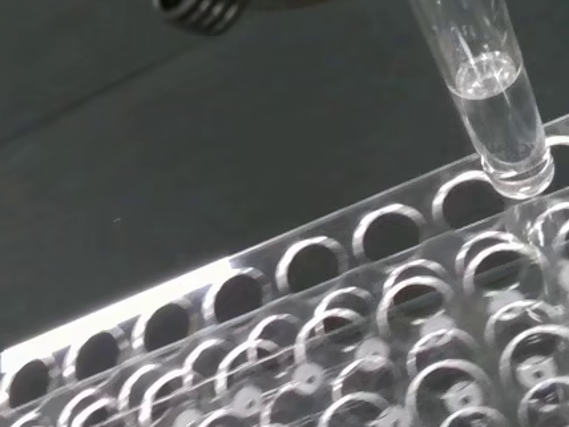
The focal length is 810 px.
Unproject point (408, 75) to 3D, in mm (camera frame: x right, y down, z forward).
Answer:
(54, -60, 354)

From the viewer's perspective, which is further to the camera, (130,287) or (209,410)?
(130,287)

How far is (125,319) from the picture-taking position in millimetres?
324

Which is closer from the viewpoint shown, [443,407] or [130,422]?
[443,407]

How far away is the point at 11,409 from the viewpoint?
0.326 m

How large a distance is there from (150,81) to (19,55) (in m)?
0.105

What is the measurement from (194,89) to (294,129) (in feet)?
0.216

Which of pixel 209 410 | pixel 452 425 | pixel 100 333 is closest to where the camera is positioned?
pixel 452 425

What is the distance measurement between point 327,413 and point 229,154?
0.434ft

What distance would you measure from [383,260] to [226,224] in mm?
75

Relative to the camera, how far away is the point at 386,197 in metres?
0.316

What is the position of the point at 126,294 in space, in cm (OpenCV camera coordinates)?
(-6.7, 3.5, 34.5)

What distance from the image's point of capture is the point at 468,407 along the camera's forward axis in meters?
0.268

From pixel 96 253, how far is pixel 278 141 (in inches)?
3.80

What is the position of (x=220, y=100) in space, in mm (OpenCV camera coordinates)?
(-31, -54, 387)

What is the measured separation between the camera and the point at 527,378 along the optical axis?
10.48 inches

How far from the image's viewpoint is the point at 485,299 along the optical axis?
28.5cm

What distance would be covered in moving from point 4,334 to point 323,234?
6.02 inches

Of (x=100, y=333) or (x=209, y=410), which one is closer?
(x=209, y=410)

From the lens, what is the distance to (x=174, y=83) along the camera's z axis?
15.99 inches

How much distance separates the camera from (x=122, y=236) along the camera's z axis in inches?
14.32

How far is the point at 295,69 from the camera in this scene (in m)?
0.380

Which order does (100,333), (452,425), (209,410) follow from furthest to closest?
1. (100,333)
2. (209,410)
3. (452,425)
